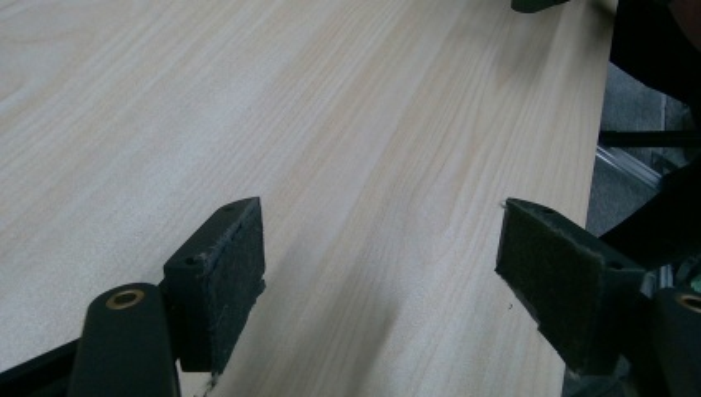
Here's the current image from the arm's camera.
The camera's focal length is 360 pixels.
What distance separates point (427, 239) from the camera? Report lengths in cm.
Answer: In this image, the depth of point (427, 239) is roughly 15.0 centimetres.
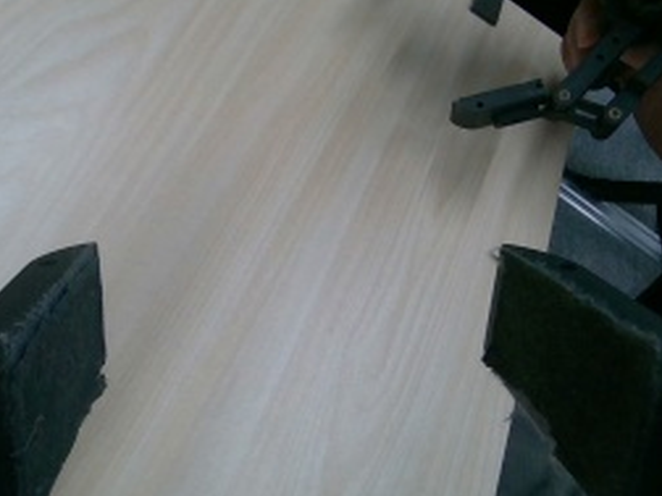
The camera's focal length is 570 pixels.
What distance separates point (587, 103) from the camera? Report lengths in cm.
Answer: In this image, the depth of point (587, 103) is roughly 28.5 centimetres.
